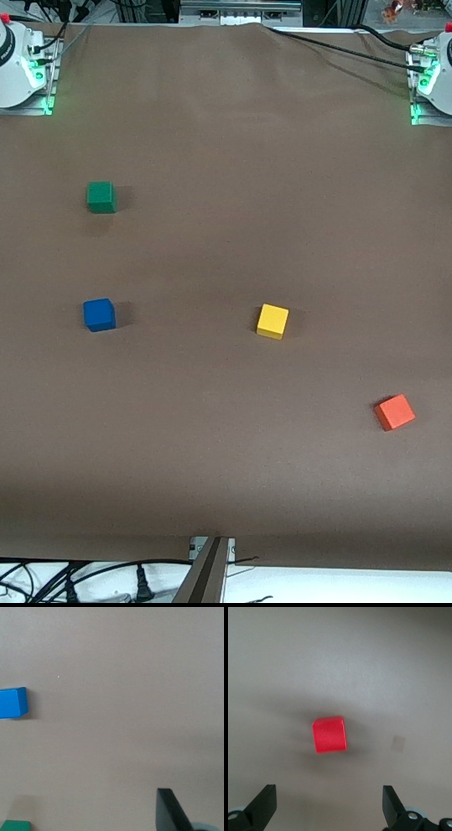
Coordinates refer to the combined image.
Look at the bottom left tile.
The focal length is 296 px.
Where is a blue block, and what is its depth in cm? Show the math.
Location: (8, 703)
Endpoints: (7, 689), (10, 718)
Size in pixels = √((10 - 7)² + (718 - 689)²) = 29 px
Physical size ≈ 5.1 cm
Depth = focal length × physical size / size in pixels = 296 × 5.1 / 29 = 52.1 cm
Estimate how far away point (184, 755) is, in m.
0.541
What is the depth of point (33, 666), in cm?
54.5
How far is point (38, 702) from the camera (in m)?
0.550
